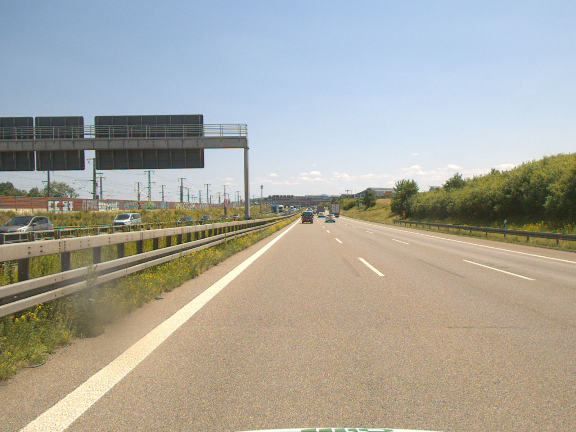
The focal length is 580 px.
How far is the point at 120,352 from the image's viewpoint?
6640 millimetres

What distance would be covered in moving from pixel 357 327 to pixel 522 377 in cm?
287

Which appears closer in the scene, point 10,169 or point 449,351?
point 449,351

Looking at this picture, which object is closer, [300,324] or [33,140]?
[300,324]

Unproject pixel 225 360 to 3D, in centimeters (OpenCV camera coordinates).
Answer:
(-67, 148, 627)

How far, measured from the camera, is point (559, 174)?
175ft

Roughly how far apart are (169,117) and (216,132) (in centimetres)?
456

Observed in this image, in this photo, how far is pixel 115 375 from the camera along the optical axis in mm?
5711

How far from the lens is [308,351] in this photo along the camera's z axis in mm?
6672

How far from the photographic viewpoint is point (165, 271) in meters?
12.8

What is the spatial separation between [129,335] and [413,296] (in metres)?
5.79

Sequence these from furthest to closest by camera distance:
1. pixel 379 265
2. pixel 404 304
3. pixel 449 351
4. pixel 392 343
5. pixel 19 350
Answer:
1. pixel 379 265
2. pixel 404 304
3. pixel 392 343
4. pixel 449 351
5. pixel 19 350

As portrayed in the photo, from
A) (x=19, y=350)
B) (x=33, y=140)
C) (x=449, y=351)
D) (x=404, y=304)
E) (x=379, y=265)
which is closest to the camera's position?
(x=19, y=350)

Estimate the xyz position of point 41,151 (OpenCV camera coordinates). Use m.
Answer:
(-20.04, -4.99, 48.46)

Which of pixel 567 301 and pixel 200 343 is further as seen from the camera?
pixel 567 301

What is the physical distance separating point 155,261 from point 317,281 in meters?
3.75

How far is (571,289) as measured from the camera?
12456 millimetres

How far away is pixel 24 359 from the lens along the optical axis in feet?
19.9

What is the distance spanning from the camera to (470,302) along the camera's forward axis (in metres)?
10.4

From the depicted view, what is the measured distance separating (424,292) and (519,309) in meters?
2.40

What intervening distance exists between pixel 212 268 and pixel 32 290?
9.87 meters

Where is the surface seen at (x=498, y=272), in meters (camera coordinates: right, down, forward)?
(5.98, 1.53, 16.28)

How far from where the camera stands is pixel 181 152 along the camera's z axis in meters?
49.2
